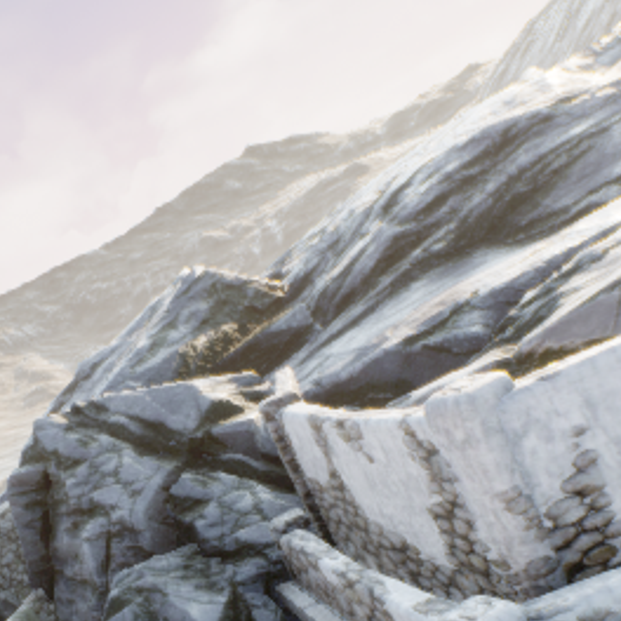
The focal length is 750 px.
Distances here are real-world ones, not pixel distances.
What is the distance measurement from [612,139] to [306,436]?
13.2 m

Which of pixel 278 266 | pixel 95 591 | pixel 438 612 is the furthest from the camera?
pixel 278 266

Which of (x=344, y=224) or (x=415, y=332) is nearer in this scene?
(x=415, y=332)

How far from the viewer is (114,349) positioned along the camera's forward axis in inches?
998

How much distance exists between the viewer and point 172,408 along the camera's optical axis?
668 inches

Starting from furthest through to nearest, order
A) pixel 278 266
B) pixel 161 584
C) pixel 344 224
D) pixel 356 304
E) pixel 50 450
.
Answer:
1. pixel 278 266
2. pixel 344 224
3. pixel 356 304
4. pixel 50 450
5. pixel 161 584

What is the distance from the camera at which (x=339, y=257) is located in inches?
991

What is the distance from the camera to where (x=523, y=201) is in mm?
22272

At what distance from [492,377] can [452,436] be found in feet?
2.27

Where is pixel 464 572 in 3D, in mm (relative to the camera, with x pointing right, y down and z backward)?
(1856, 3214, -9270)

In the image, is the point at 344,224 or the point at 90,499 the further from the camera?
the point at 344,224

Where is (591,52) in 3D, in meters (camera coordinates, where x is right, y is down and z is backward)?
(7.91, -7.17, -27.08)

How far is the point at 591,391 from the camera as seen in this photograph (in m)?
8.25

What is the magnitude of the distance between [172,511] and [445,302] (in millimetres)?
7559

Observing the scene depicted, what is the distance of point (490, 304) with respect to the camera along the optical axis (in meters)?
17.1

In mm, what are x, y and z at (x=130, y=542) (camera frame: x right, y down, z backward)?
(-3660, 4722, -14605)

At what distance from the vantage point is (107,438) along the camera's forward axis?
54.6 ft

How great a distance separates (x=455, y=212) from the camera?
75.1 feet

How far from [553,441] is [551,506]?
0.68 meters

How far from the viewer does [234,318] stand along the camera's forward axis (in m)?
24.1

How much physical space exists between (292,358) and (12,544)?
9.48 m

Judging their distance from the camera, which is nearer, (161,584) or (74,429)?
(161,584)

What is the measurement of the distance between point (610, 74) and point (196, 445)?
53.6 feet
